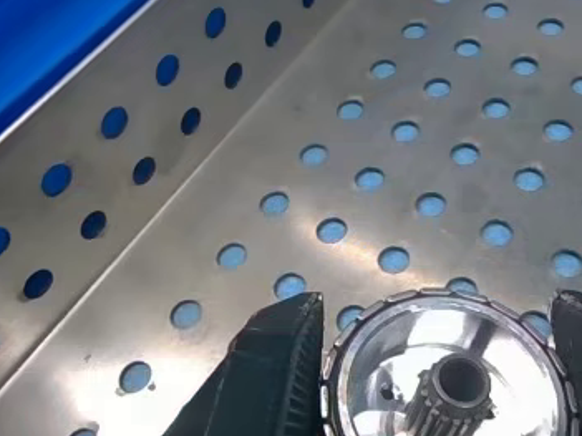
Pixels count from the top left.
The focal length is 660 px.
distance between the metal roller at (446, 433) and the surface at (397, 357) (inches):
0.6
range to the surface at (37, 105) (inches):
4.6
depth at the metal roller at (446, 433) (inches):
3.5
